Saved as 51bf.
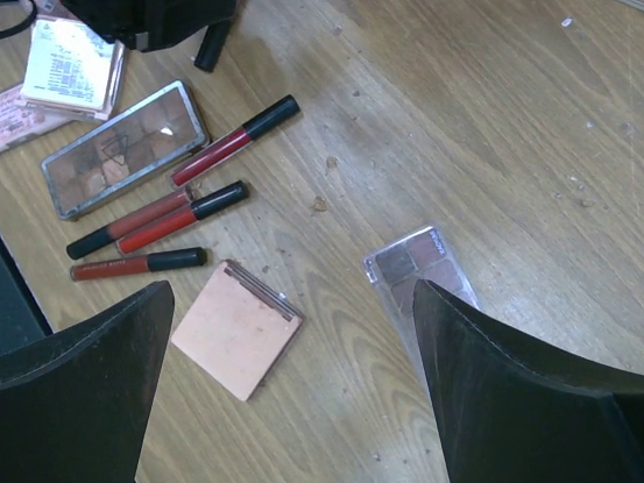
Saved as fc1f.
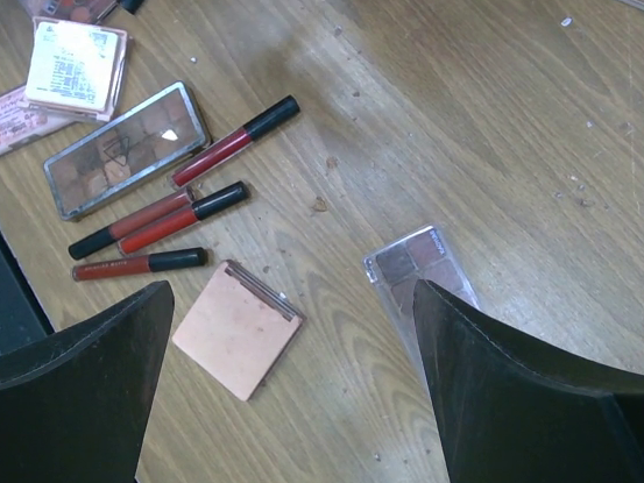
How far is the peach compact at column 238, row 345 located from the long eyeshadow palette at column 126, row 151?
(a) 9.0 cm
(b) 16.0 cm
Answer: b
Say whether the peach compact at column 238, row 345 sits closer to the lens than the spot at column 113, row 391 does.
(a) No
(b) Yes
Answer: a
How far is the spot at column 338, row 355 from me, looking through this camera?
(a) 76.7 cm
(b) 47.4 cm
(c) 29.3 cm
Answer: c
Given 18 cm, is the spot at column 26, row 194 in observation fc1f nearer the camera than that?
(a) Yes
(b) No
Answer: b
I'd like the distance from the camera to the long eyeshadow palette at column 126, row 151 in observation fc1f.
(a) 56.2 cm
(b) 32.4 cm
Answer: b
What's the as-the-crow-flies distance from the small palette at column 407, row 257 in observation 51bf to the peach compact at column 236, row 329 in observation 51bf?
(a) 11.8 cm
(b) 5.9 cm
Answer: a
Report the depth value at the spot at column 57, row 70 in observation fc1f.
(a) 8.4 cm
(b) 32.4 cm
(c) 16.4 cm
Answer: b
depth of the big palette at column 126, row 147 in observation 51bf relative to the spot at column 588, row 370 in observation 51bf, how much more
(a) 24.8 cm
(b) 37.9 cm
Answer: a
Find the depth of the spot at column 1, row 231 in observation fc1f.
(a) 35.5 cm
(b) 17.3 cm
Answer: a
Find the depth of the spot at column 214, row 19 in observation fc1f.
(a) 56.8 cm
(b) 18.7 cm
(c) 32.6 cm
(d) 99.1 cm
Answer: c
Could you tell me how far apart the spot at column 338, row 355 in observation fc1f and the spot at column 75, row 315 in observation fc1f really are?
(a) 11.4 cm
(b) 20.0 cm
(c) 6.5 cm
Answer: b
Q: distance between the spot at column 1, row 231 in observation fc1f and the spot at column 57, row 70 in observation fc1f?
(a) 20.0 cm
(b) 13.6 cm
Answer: b
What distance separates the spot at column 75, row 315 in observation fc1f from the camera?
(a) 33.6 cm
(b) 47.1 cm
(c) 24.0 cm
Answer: a
